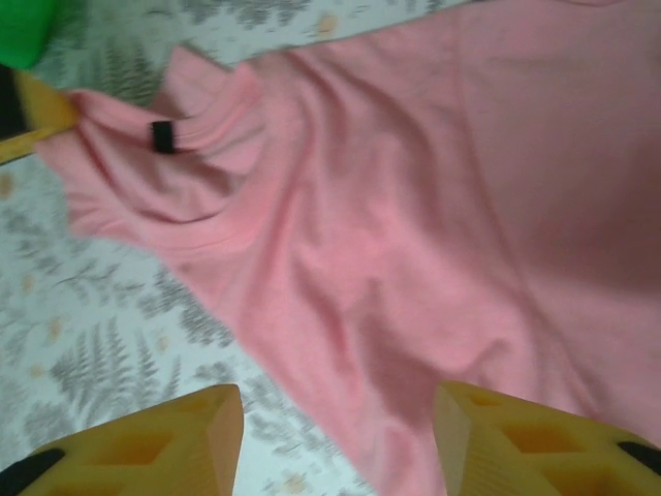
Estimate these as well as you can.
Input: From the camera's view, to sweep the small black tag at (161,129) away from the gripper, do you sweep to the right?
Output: No
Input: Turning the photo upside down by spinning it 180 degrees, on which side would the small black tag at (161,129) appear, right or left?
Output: Right
